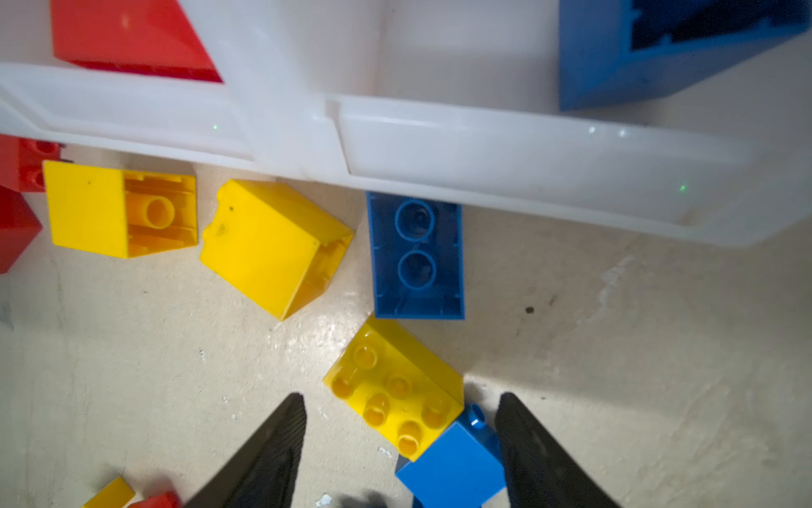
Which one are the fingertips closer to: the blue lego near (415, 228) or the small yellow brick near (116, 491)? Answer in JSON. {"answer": "blue lego"}
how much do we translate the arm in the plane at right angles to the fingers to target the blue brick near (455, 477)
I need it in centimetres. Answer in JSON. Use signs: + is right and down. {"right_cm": 2.1, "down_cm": 4.0}
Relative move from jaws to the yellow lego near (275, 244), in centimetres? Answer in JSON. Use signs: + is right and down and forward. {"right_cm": -4.4, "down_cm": -4.7, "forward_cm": 2.5}
